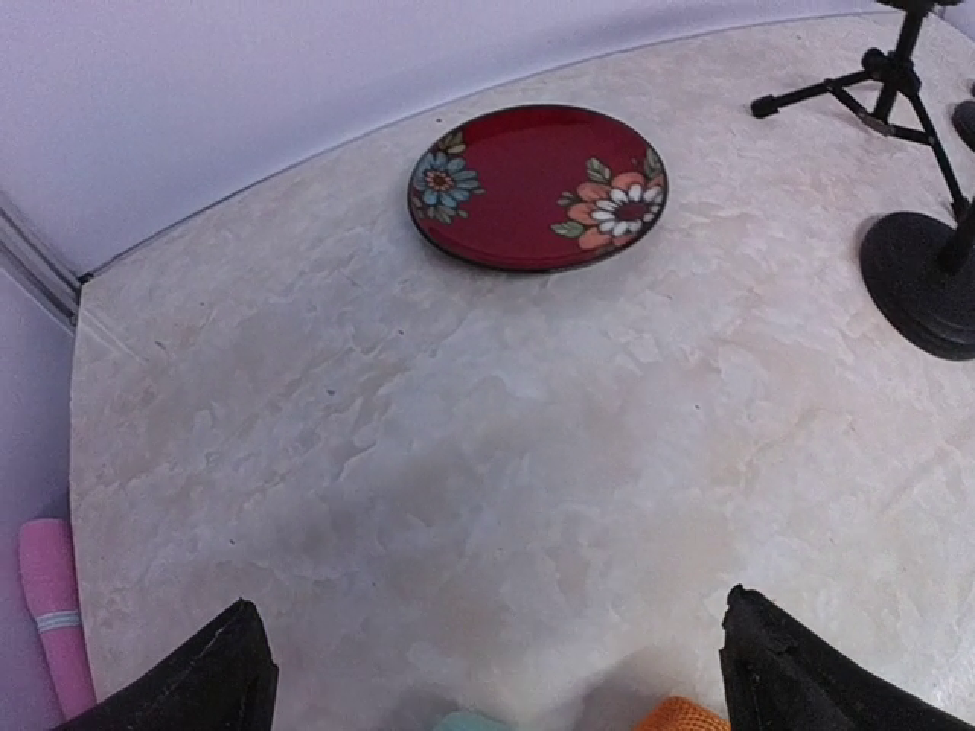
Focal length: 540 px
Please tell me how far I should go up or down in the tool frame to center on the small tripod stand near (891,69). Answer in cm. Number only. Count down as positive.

-16.3

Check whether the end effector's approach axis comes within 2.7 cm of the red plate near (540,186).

No

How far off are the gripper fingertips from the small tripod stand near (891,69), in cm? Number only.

43.8

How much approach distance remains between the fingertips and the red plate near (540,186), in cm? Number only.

27.9

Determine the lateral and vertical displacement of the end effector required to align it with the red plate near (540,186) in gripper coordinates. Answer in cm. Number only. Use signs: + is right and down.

[3.2, -4.6]

